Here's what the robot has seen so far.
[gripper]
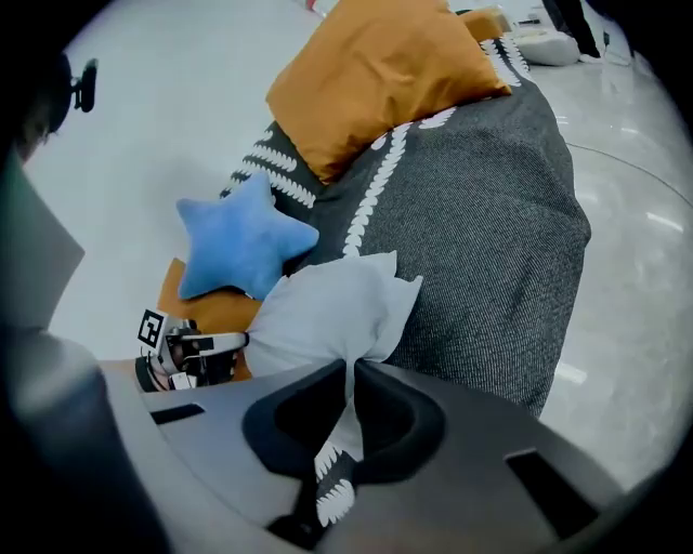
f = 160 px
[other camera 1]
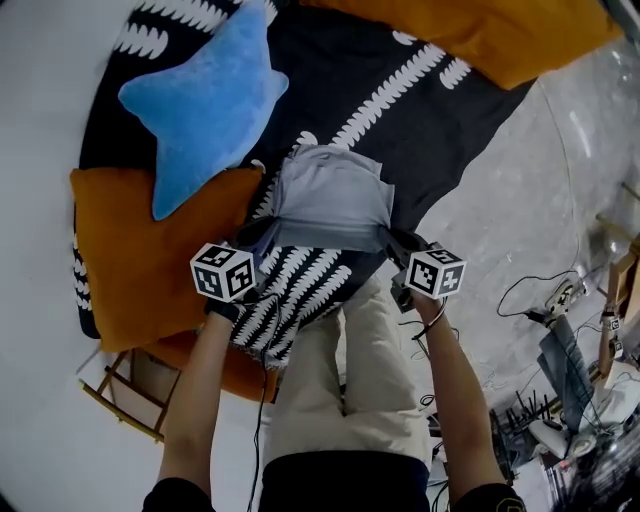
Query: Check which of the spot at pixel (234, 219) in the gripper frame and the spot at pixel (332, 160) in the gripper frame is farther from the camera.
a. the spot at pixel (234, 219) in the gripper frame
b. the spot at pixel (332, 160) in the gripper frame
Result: b. the spot at pixel (332, 160) in the gripper frame
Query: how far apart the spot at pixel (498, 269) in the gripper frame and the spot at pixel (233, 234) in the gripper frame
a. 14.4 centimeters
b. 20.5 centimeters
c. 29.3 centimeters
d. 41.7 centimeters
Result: d. 41.7 centimeters
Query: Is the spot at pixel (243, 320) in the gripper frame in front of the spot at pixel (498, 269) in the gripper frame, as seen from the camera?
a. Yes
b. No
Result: b. No
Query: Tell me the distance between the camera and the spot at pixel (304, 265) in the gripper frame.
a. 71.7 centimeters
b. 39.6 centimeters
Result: b. 39.6 centimeters
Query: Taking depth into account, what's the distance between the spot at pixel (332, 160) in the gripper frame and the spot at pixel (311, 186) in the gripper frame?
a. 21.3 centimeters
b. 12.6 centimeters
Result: b. 12.6 centimeters
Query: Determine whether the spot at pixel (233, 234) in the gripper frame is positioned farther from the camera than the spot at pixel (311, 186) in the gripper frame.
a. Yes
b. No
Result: b. No
